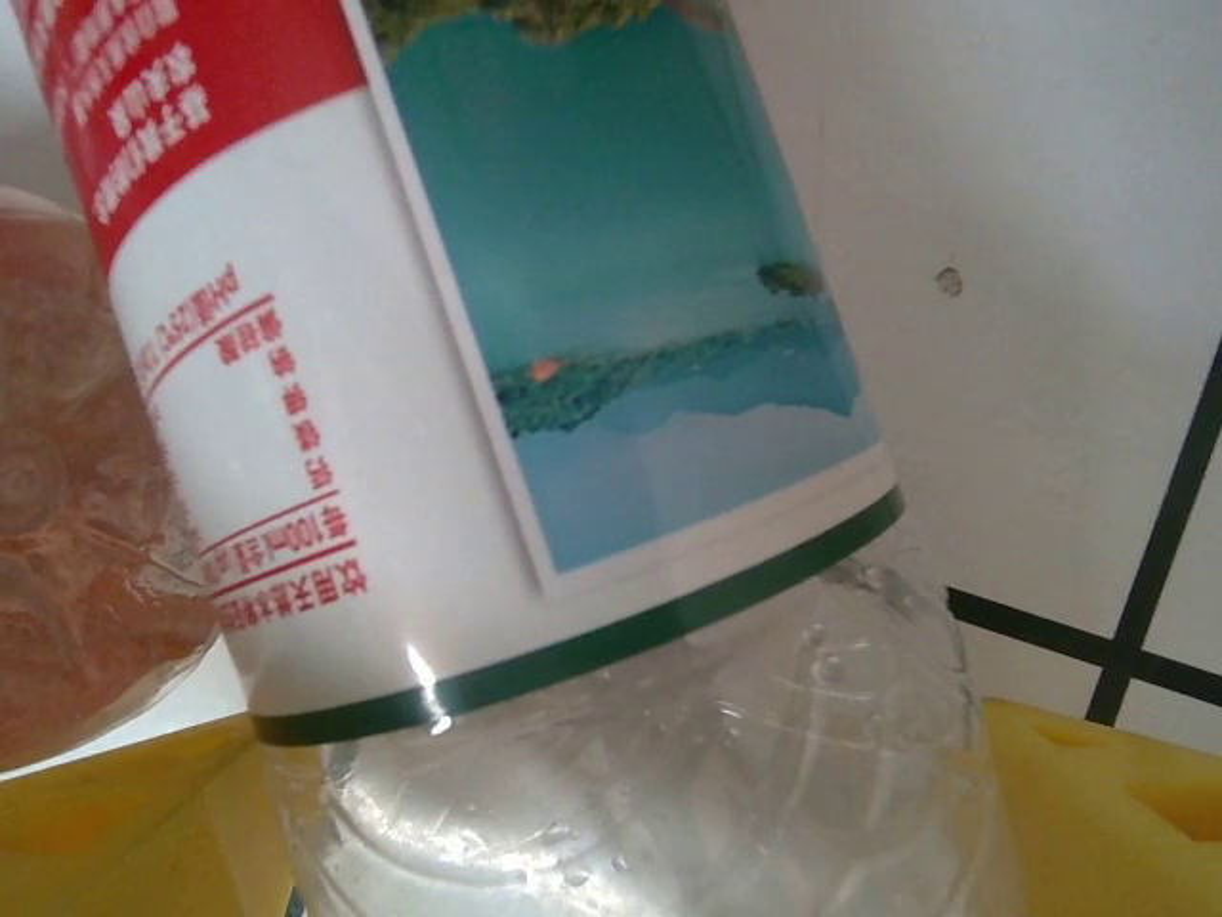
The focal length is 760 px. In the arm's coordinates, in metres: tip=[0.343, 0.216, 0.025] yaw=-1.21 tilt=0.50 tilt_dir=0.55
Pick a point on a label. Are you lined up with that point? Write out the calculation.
Label: pixel (489, 352)
Going straight down, the gripper lands at: (627, 744)
Gap right in the image ≈ -0.002 m
Gap up in the image ≈ 0.040 m
Image right, in the arm's axes = (cos(yaw), sin(yaw)) = (cos(-1.21), sin(-1.21)) = (0.353, -0.936)
Image up, in the arm's axes = (-sin(yaw), cos(yaw)) = (0.936, 0.353)
Move = gap right * image right + gap up * image up = -0.002 * (0.353, -0.936) + 0.040 * (0.936, 0.353) = (0.037, 0.016) m
Goal = tip + move = (0.343, 0.216) + (0.037, 0.016) = (0.380, 0.232) m
Length of the move = sqrt(0.037^2 + 0.016^2) = 0.040 m
Lined up (within 0.02 m)? 0.040 >= 0.02, so no
